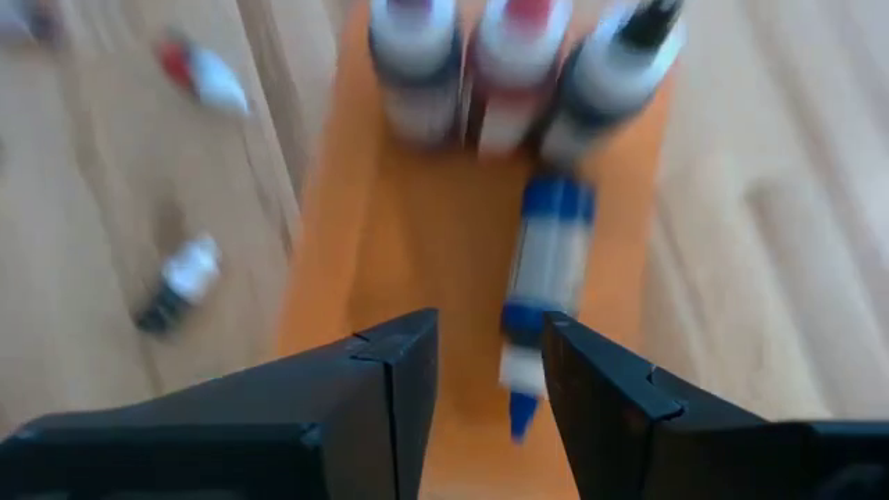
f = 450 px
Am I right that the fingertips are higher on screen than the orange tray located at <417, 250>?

no

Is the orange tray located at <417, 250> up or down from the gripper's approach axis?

down

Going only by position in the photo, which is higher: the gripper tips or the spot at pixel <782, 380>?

the gripper tips

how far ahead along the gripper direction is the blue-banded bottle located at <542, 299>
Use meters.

roughly 0.076 m

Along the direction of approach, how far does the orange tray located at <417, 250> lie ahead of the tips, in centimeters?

roughly 11.8 cm

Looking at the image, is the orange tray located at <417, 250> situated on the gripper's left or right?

left

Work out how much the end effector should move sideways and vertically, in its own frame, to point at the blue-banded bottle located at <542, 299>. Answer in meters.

0.027 m right; 0.031 m down

